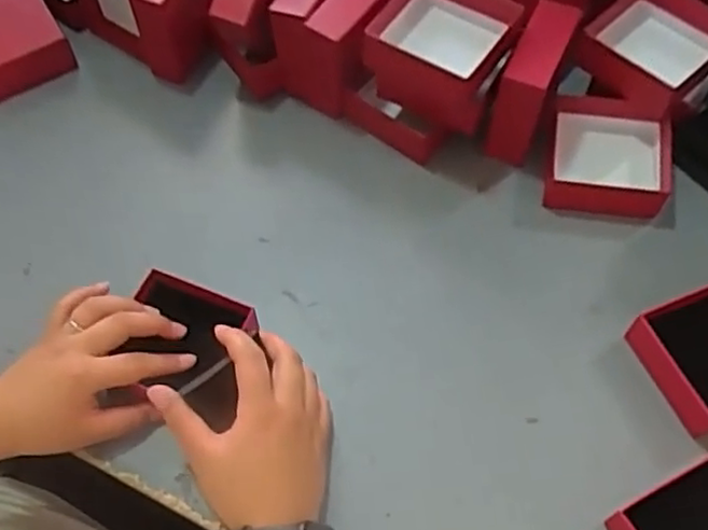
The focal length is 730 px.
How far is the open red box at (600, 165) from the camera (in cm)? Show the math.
Endpoints: (547, 163), (672, 163)
Physical size: about 10.0 cm
Size in pixels = 672 - 547 = 125 px
Distance = focal length * physical size / size in pixels = 730 * 10.0 / 125 = 58.4 cm
